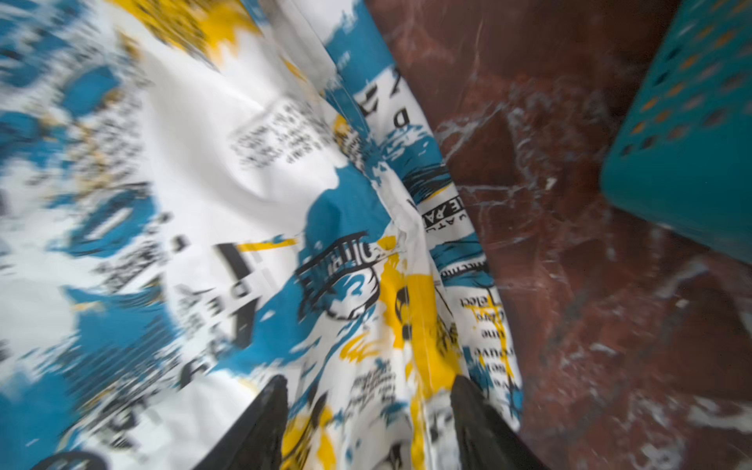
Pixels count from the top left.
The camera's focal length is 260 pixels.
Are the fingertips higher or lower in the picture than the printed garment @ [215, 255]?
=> lower
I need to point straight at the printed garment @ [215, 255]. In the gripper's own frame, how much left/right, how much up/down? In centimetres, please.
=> left by 6.5 cm, up by 2.8 cm
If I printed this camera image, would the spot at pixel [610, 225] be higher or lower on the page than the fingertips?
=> higher
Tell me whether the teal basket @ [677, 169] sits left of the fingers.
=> nope
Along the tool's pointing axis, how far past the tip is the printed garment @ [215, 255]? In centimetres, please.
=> 4.0 cm
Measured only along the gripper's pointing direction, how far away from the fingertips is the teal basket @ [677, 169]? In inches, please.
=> 1.2 in
